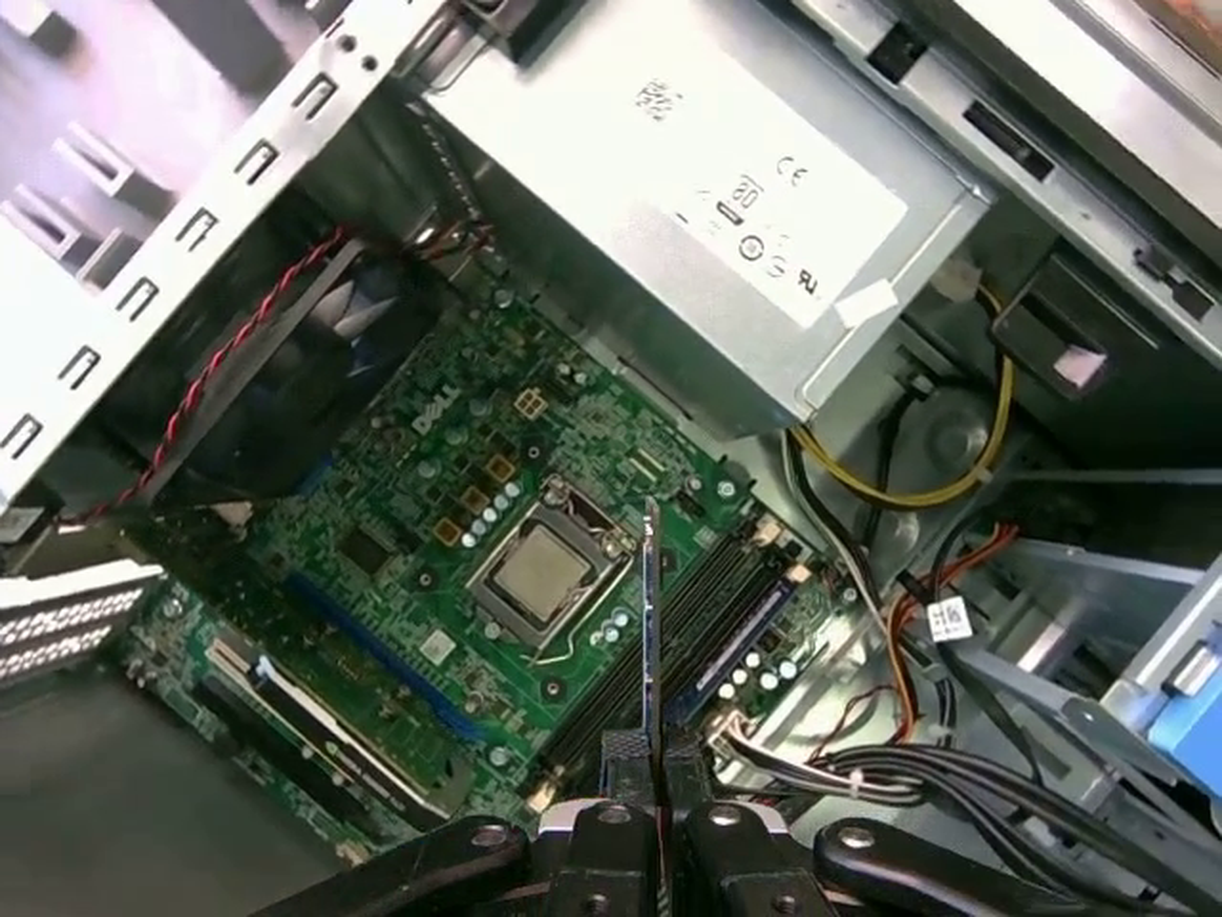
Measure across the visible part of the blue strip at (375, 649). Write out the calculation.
True size ≈ 11.0 cm
Edges: (288, 574), (477, 738)
Apparent size = √((477 - 288)² + (738 - 574)²) = 250 px
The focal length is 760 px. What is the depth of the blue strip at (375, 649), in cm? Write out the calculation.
Depth = focal length · true size / apparent size = 760 · 11.0 / 250 = 33.4 cm
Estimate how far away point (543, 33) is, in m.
0.200
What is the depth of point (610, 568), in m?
0.336
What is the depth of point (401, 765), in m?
0.271
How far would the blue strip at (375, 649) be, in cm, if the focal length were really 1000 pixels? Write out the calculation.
Depth = focal length · true size / apparent size = 1000 · 11.0 / 250 = 44.0 cm
